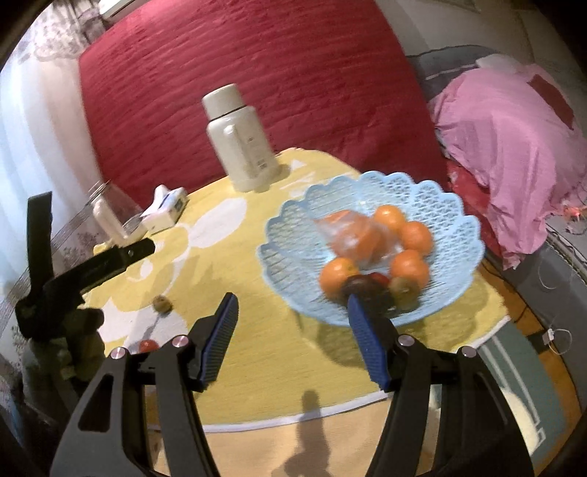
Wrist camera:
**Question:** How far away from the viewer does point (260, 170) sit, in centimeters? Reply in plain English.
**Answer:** Point (260, 170) lies at roughly 48.0 cm from the camera.

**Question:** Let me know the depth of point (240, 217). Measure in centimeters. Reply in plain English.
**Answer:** In this image, the depth of point (240, 217) is roughly 40.5 cm.

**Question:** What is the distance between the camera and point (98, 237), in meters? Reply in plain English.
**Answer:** The distance between the lens and point (98, 237) is 0.768 m.

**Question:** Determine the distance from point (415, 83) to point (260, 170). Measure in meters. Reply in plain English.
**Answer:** The vector from point (415, 83) to point (260, 170) has a length of 1.011 m.

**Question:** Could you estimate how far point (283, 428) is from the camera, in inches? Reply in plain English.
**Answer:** The range from the camera to point (283, 428) is 5.0 in.

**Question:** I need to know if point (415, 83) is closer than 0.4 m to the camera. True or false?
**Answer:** false

